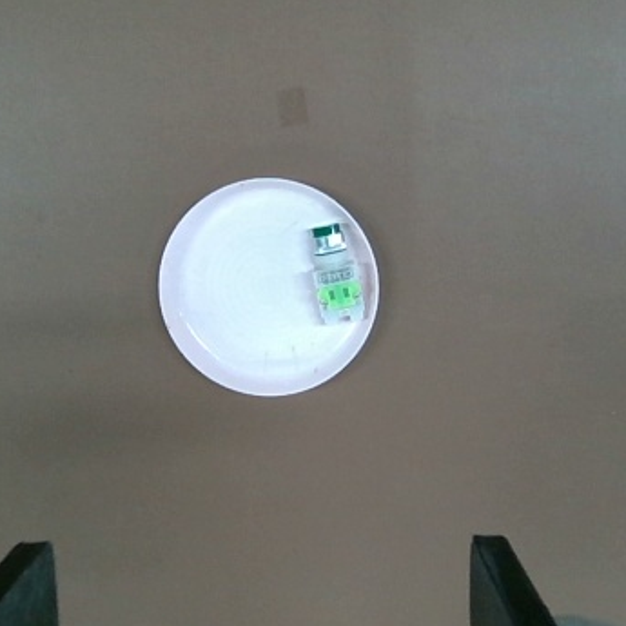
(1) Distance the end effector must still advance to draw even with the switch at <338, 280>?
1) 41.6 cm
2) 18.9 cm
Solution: 1) 41.6 cm
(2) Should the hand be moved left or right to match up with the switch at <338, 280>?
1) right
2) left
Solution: 1) right
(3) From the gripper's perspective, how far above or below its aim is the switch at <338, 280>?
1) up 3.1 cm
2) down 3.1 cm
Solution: 1) up 3.1 cm
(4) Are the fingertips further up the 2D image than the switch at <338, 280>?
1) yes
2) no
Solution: 2) no
